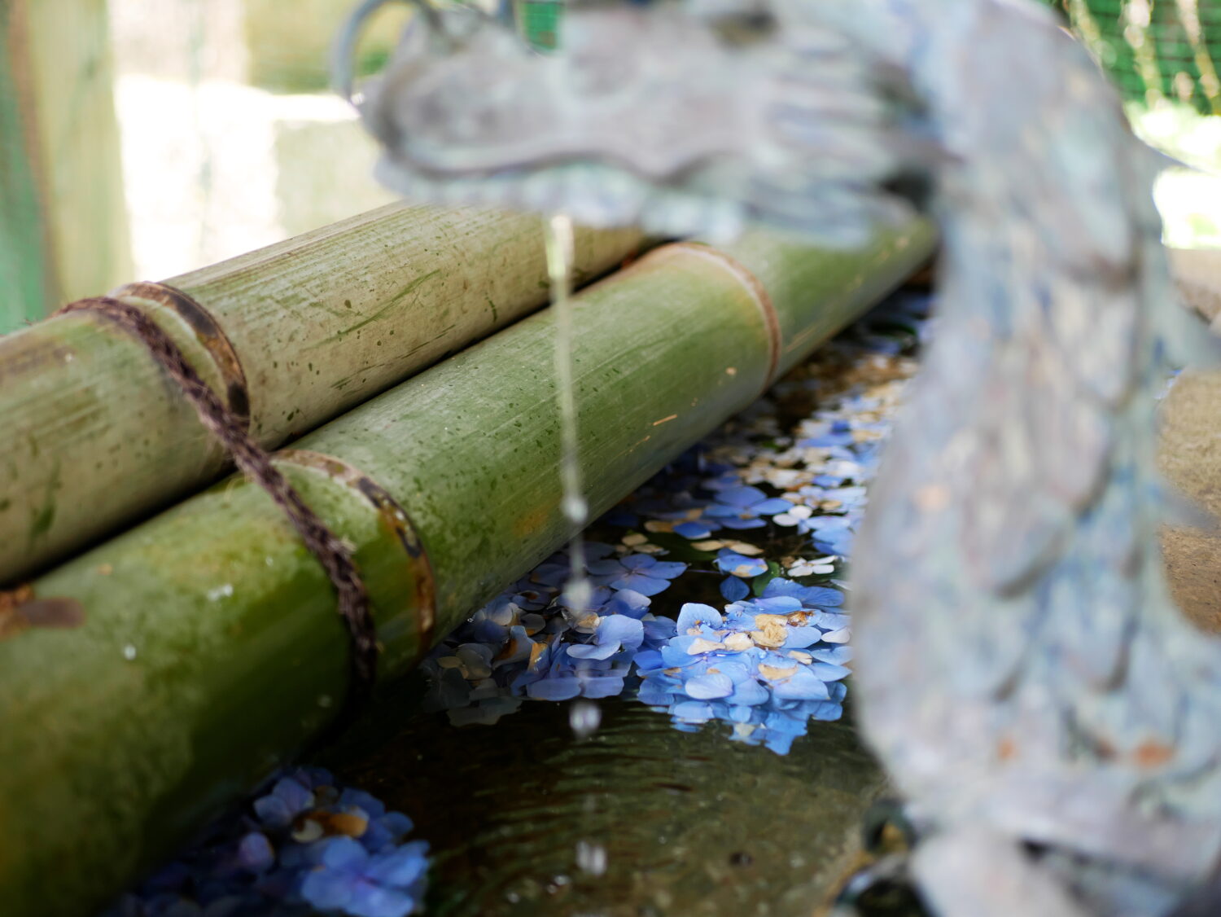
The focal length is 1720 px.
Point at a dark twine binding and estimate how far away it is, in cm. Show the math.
Location: (261, 476)
Edges: (107, 297), (375, 677)
Span in pixels = √((375 − 107)² + (677 − 297)²) = 465 px
Actual span ≈ 17.0 cm
Distance from the camera = focal length × actual span / span in pixels = 1720 × 17.0 / 465 = 62.9 cm
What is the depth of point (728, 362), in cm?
86.6
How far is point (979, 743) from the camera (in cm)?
48.1
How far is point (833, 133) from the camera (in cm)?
45.8
